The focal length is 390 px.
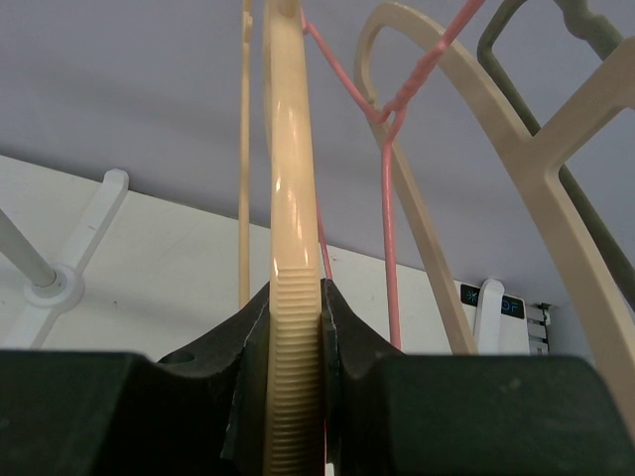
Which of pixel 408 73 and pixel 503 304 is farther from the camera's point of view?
pixel 503 304

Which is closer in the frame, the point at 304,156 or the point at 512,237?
the point at 304,156

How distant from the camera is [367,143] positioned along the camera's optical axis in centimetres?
44.5

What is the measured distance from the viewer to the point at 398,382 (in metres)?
0.033

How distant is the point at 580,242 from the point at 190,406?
0.511ft

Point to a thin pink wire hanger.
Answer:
(387, 199)

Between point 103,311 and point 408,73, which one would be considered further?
point 103,311

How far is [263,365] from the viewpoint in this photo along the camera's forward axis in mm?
90

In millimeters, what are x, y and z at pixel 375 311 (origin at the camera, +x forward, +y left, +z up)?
(567, -84, -99)

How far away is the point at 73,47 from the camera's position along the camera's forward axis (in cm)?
40.5

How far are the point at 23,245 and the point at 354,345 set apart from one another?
16.49 inches

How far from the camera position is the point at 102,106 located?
467mm

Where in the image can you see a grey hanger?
(487, 45)

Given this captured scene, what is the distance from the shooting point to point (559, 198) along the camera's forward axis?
0.156 meters

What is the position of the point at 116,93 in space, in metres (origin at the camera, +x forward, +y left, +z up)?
(0.448, 0.234, 0.175)

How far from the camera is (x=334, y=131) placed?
0.439 m

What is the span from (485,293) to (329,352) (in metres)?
0.584

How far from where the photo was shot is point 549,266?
22.49 inches

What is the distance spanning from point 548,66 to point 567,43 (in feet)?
0.071
